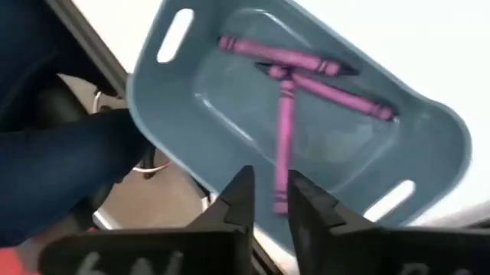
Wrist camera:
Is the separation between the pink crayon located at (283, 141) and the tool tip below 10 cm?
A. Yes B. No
A
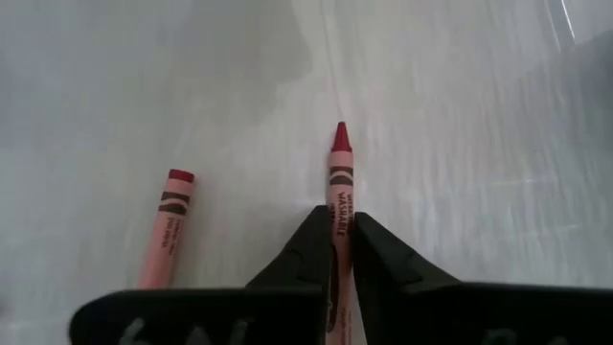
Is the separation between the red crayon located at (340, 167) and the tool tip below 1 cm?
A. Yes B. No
B
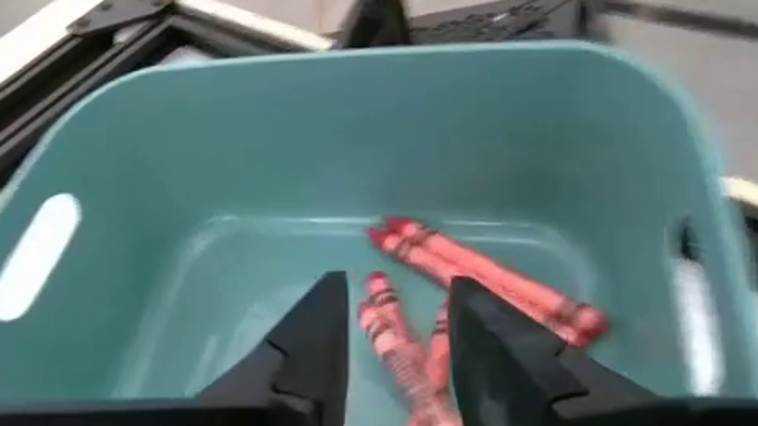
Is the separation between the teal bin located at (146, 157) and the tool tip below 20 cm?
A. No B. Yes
B
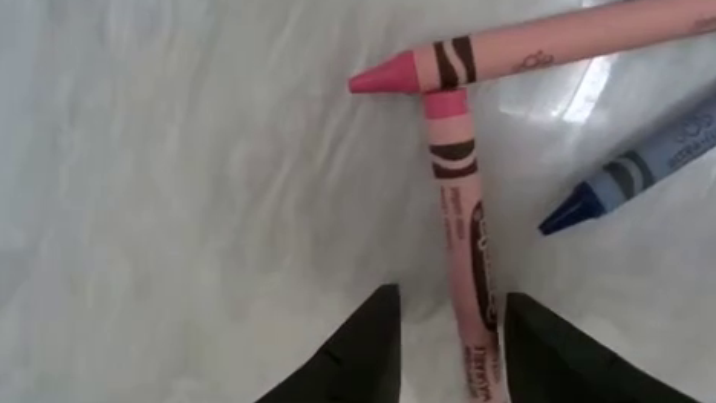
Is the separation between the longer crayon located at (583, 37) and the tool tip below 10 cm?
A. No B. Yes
B
